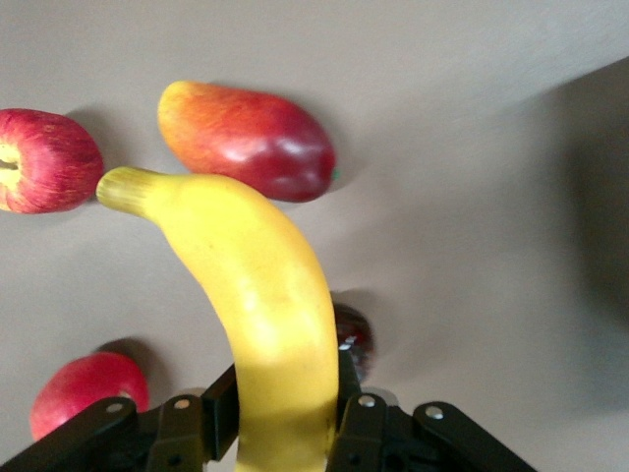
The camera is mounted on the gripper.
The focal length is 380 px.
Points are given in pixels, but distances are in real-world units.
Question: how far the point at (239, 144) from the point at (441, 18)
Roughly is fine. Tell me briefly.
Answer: Approximately 16 cm.

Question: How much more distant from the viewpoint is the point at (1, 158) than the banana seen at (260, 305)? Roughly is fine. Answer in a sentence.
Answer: The point at (1, 158) is farther by 12 cm.

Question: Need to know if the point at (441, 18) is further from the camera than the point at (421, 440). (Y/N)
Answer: Y

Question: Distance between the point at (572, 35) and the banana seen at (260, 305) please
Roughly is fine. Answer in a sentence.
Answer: I'd say 27 cm.

